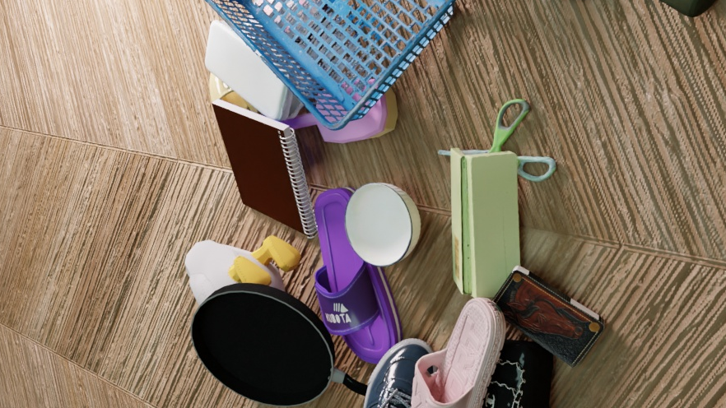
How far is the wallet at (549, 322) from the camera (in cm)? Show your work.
Edges: (503, 284), (592, 346)
Physical size parallel to the image plane ≈ 13.3 cm
Size in pixels = sqrt((592 - 503)^2 + (346 - 284)^2) = 108 px
Focal length ≈ 760 px
Distance from the camera = focal length * physical size / size in pixels = 760 * 13.3 / 108 = 93.6 cm
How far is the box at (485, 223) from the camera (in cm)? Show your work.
Edges: (483, 152), (488, 298)
Physical size parallel to the image plane ≈ 19.0 cm
Size in pixels = sqrt((488 - 483)^2 + (298 - 152)^2) = 146 px
Distance from the camera = focal length * physical size / size in pixels = 760 * 19.0 / 146 = 98.9 cm
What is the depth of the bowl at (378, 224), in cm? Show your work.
Edges: (383, 182), (383, 266)
Physical size parallel to the image plane ≈ 12.0 cm
Size in pixels = 266 - 182 = 84 px
Distance from the camera = focal length * physical size / size in pixels = 760 * 12.0 / 84 = 108.6 cm
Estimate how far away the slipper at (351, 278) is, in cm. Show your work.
Edges: (320, 194), (375, 364)
Physical size parallel to the image plane ≈ 26.6 cm
Size in pixels = sqrt((375 - 320)^2 + (364 - 194)^2) = 179 px
Distance from the camera = focal length * physical size / size in pixels = 760 * 26.6 / 179 = 112.9 cm
